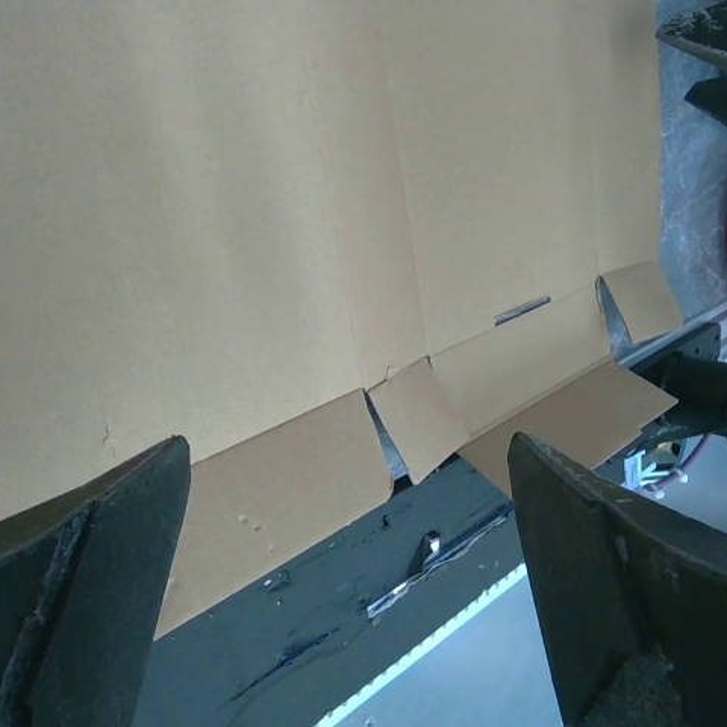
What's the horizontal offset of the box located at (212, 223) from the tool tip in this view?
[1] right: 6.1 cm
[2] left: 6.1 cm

2

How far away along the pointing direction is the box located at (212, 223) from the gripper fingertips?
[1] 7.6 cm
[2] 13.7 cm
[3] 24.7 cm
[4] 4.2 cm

2

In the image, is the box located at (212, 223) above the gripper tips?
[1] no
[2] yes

2

